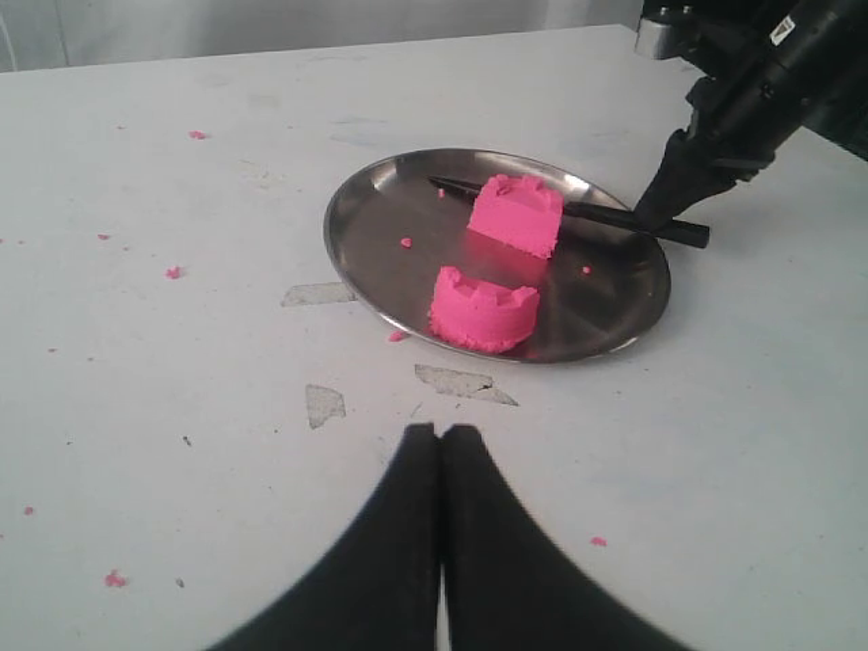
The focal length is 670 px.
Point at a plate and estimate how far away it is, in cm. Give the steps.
Pixel: (604, 284)
Endpoints: (324, 231), (669, 280)
Span in pixels = sqrt((669 - 324)**2 + (280 - 231)**2) = 348 px
Actual span ~ 25.4 cm
Distance from the camera = focal length * actual span / span in pixels = 670 * 25.4 / 348 = 48.9 cm
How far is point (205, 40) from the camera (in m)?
0.754
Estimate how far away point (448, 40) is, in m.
0.841
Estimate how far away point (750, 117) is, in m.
0.432
